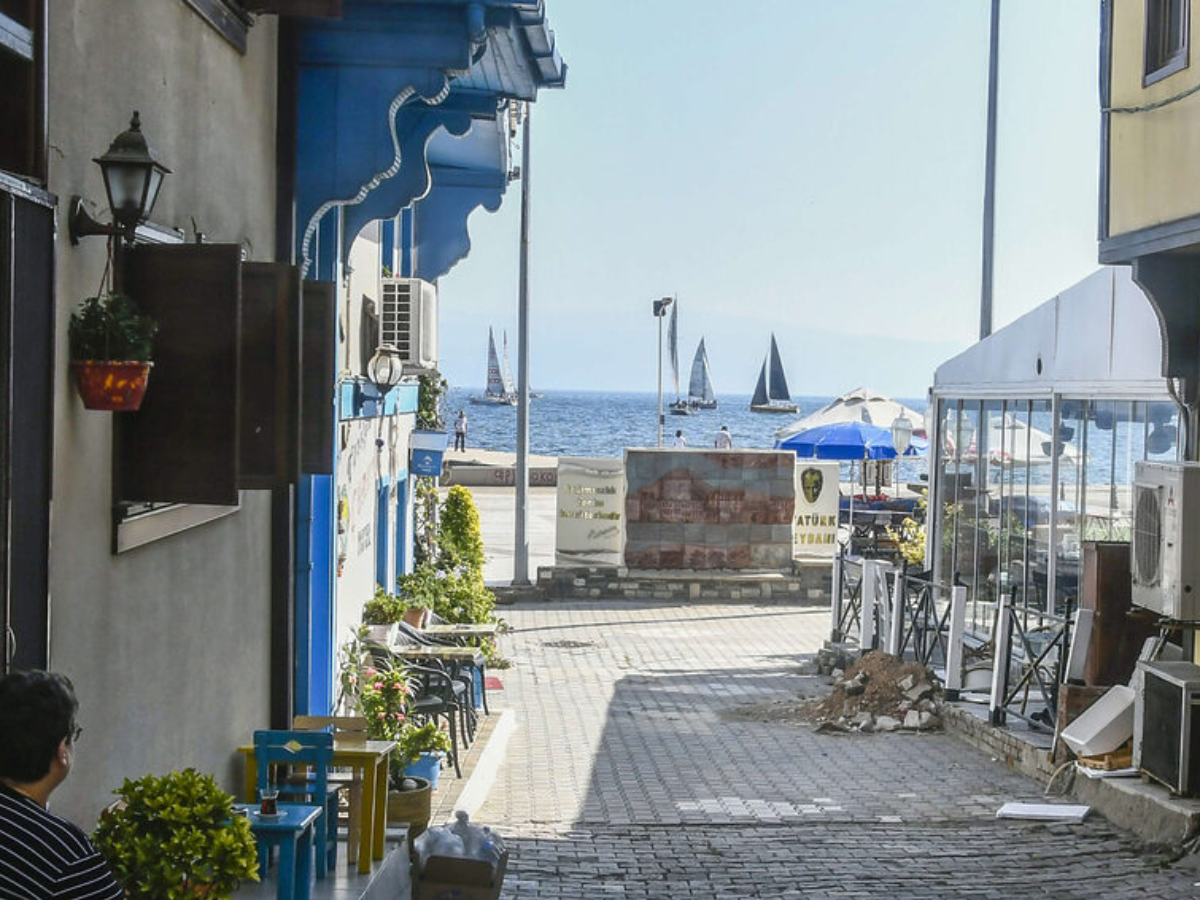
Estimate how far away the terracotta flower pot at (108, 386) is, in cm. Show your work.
Edges: (75, 386), (148, 387)
Actual size ~ 25.7 cm
Size in the image = sqrt((148 - 75)**2 + (387 - 386)**2) = 73 px
Focal length ~ 1850 px
Depth = focal length * actual size / size in the image = 1850 * 25.7 / 73 = 651.3 cm
